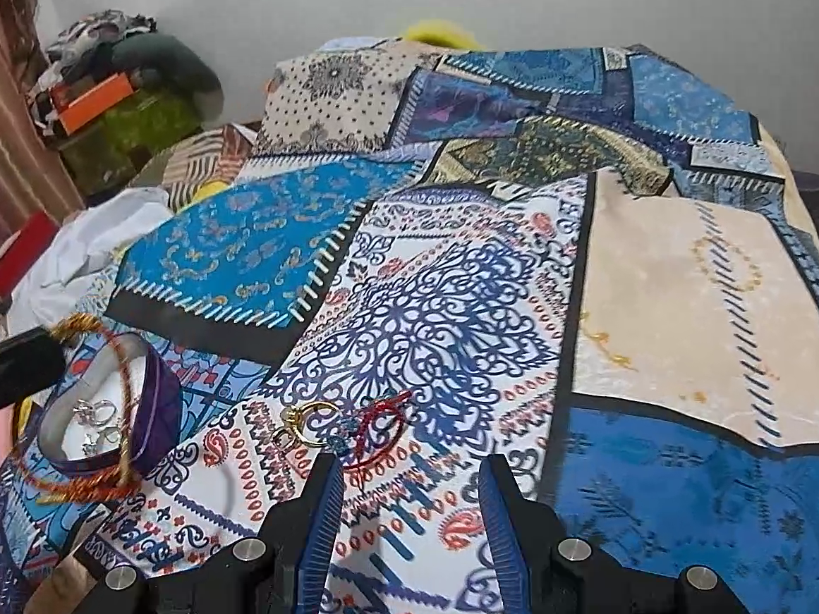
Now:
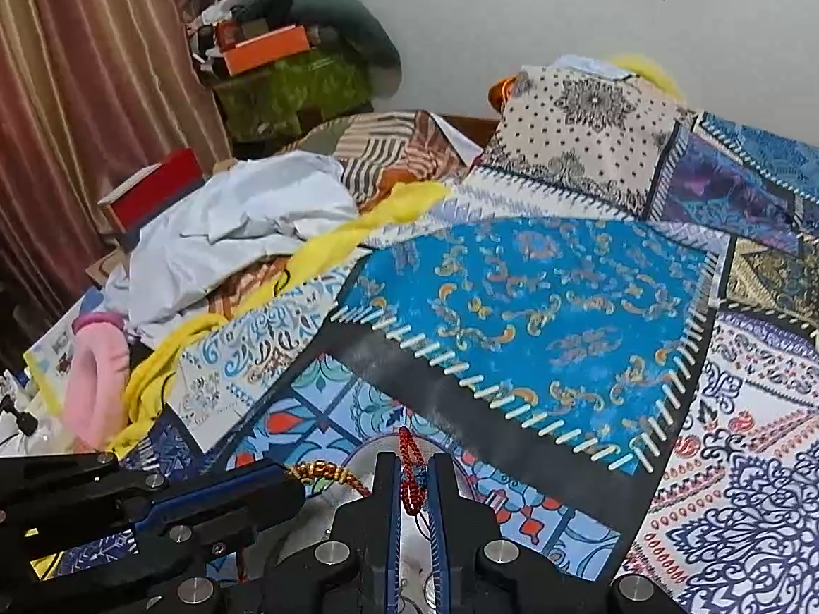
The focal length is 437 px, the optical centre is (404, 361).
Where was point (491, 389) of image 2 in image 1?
[196, 303]
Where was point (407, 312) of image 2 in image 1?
[145, 272]
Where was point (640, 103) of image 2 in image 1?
[378, 62]
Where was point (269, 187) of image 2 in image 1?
[108, 226]
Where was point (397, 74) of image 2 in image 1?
[219, 96]
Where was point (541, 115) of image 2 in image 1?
[292, 100]
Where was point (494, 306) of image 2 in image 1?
[205, 250]
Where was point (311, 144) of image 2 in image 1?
[142, 180]
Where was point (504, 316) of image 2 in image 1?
[211, 255]
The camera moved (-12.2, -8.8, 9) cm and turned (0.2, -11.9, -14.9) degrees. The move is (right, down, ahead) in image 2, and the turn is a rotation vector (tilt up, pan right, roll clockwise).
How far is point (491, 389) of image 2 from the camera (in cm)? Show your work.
Match in image 1: (196, 303)
Lens distortion: too large to triangulate
Depth ≈ 23.2 cm
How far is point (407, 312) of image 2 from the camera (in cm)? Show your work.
Match in image 1: (145, 272)
Lens distortion: too large to triangulate
Depth ≈ 25.8 cm
